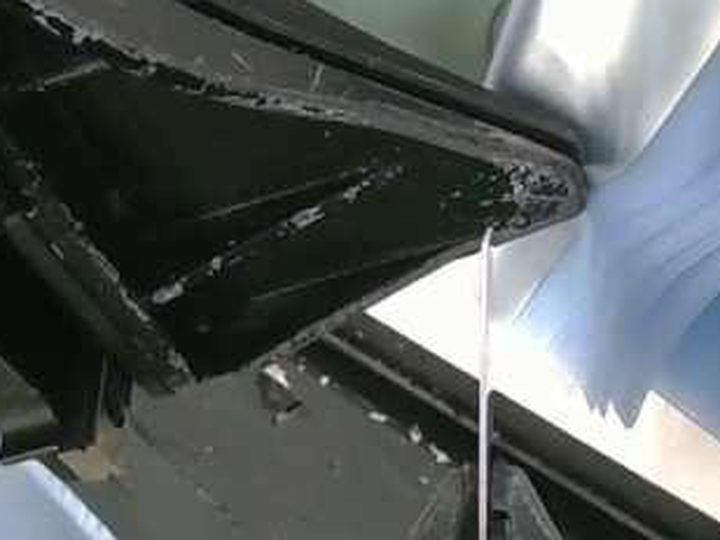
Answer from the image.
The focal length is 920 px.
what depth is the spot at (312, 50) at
Approx. 15.2 cm
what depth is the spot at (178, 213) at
Approx. 15.8 cm
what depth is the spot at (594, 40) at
Approx. 16.4 cm
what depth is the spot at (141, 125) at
Approx. 14.7 cm
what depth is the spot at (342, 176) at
Approx. 15.8 cm
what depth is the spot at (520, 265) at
Approx. 18.6 cm
